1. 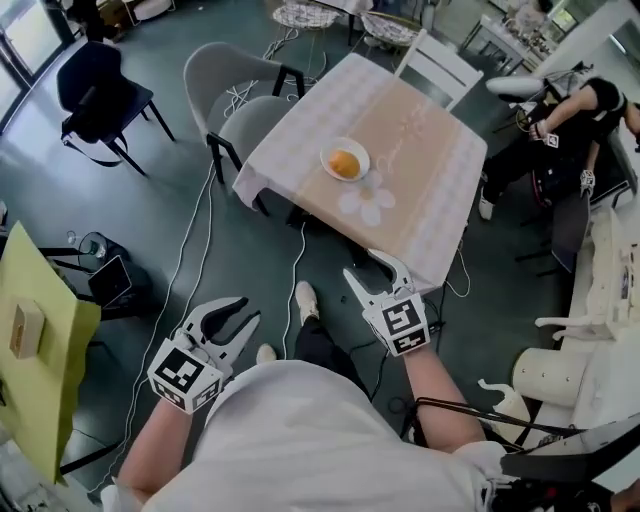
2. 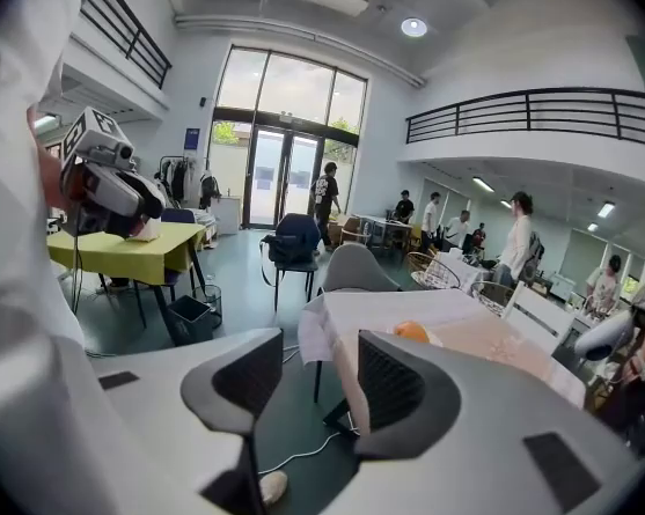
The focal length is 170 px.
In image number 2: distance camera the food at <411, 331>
About 0.35 m.
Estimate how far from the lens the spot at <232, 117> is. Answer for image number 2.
About 2.87 m.
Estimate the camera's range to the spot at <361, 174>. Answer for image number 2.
About 4.02 m.
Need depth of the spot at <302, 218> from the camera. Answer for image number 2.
About 1.76 m.
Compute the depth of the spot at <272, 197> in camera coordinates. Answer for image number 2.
About 3.91 m.
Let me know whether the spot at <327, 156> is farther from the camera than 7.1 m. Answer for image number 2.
No.
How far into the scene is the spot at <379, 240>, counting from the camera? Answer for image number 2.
About 3.57 m.
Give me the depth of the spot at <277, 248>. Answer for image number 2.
About 1.53 m.
